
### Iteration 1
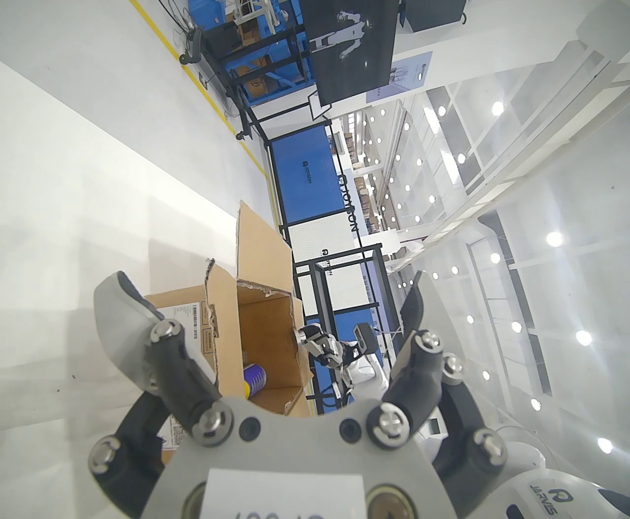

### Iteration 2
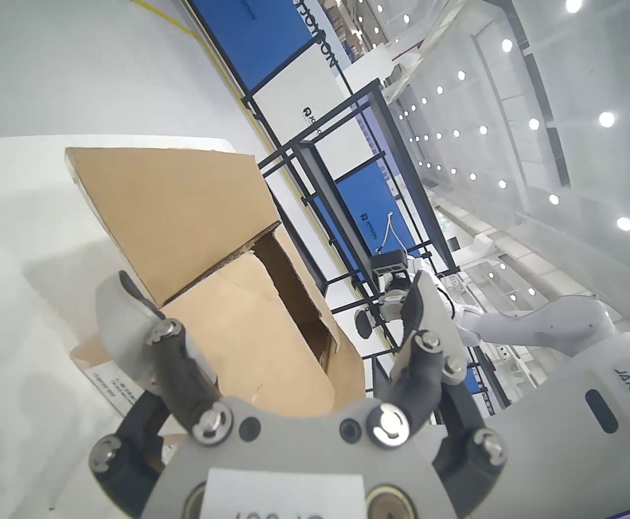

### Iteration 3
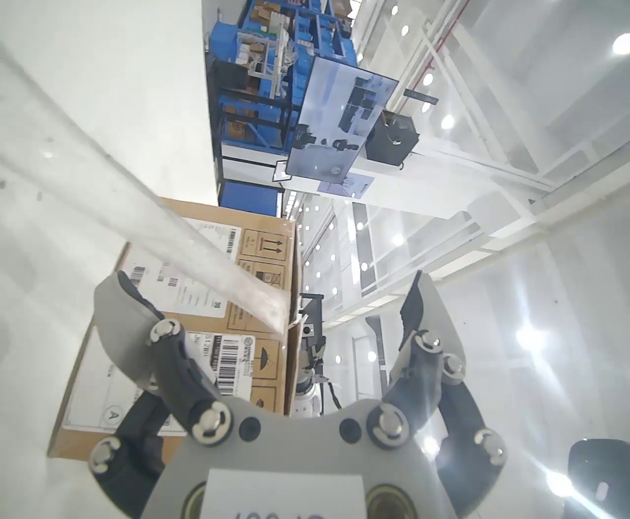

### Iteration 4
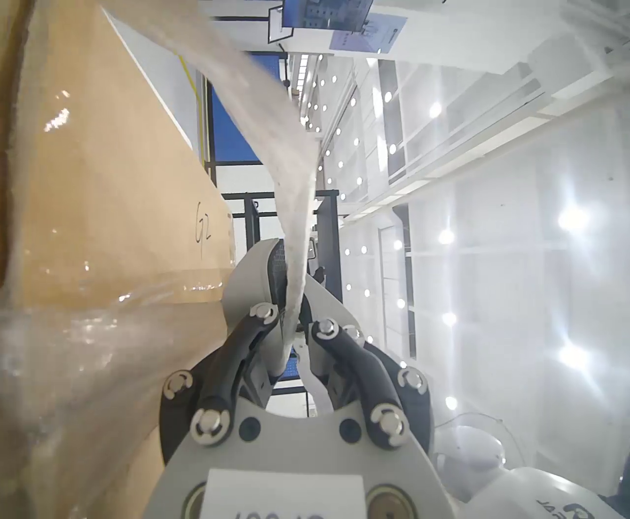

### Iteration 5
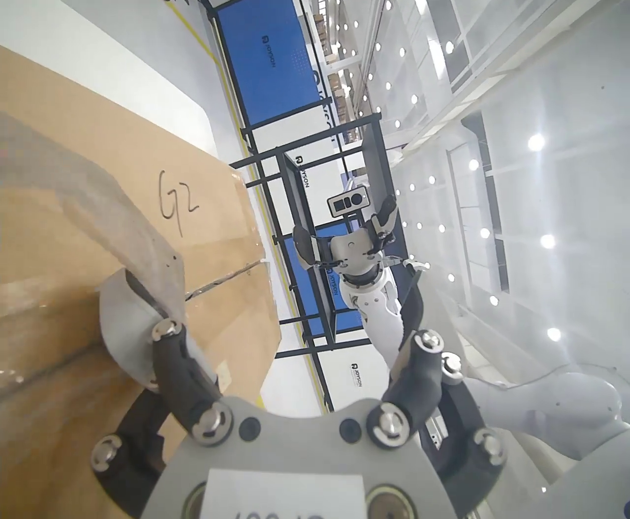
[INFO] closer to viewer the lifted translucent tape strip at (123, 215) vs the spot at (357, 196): the lifted translucent tape strip at (123, 215)
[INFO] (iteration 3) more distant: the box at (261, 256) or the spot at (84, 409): the box at (261, 256)
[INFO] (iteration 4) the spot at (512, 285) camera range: 3.76 m
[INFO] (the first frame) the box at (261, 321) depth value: 0.61 m
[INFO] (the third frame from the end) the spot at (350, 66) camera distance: 2.01 m
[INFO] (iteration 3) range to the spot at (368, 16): 5.36 m
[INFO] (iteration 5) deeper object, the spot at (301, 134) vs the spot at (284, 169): the spot at (301, 134)
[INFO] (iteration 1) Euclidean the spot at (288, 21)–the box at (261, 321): 3.52 m
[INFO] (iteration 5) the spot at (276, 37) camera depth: 2.58 m
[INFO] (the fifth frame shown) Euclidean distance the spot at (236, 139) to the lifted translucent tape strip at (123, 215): 3.07 m
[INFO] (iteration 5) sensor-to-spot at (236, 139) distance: 2.72 m
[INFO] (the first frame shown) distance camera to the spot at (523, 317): 4.46 m
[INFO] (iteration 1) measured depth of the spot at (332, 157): 3.63 m
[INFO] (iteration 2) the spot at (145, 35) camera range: 1.64 m
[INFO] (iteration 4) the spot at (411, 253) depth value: 5.52 m
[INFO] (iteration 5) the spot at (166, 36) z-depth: 1.67 m
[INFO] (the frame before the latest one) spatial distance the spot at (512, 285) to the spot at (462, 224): 1.37 m
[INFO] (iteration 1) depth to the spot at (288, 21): 2.53 m
